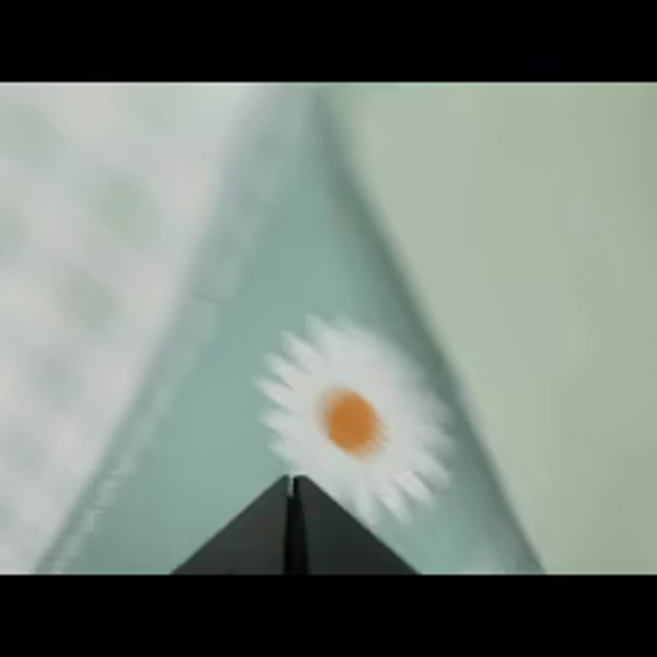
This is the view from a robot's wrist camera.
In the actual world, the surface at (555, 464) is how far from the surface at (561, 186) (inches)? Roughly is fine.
6 inches
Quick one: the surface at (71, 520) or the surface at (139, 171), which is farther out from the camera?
the surface at (71, 520)
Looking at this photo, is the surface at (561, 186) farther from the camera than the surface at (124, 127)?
no
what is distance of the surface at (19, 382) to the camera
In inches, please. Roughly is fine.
22 inches
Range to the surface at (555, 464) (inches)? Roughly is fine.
16 inches
